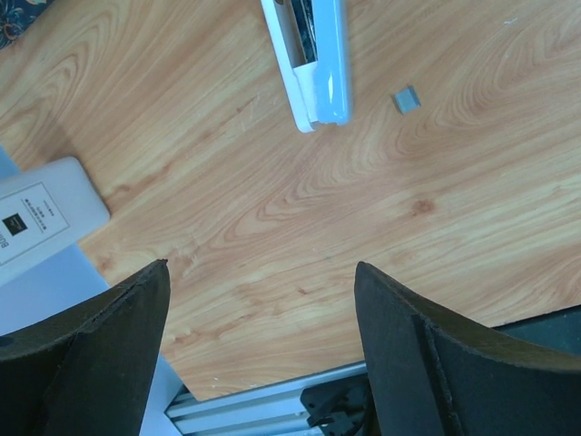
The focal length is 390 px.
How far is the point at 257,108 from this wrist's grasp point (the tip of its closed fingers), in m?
0.187

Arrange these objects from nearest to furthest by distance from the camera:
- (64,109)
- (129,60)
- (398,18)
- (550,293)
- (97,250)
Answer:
(398,18) < (550,293) < (129,60) < (64,109) < (97,250)

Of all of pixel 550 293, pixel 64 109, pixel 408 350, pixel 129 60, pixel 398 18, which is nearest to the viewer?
pixel 408 350

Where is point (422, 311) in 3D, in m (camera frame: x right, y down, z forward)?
(0.032, 0.022, 0.096)

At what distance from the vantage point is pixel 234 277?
1.244ft

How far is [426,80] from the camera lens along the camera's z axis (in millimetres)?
263

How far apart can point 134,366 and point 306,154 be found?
22.9cm

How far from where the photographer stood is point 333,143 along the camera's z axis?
0.977ft

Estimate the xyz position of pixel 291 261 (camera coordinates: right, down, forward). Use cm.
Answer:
(0.0, 3.8, 35.1)

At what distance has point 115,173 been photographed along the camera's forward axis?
0.372 meters

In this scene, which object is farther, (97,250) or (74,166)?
(97,250)

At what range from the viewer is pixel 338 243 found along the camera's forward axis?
0.331 metres

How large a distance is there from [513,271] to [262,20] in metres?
0.256

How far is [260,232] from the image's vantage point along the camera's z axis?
13.75 inches

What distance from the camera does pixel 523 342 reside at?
0.080 m

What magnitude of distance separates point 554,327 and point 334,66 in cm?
25.0

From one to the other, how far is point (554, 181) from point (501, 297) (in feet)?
0.312

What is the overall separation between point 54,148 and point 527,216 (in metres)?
0.421

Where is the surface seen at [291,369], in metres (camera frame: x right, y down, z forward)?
(0.001, 0.157, 0.405)

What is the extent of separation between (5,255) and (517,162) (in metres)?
0.376

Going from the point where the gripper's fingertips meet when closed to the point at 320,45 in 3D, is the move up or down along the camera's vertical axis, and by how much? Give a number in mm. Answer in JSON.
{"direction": "up", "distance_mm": 126}

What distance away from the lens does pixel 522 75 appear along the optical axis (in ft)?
0.810

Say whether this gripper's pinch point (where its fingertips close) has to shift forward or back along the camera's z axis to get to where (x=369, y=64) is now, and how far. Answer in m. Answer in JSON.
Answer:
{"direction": "forward", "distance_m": 0.120}

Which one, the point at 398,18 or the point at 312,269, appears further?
the point at 312,269

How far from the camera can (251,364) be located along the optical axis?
0.421 m

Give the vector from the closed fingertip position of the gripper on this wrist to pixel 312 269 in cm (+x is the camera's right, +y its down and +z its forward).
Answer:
(3.0, 2.6, 20.0)

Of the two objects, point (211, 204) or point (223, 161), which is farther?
point (211, 204)
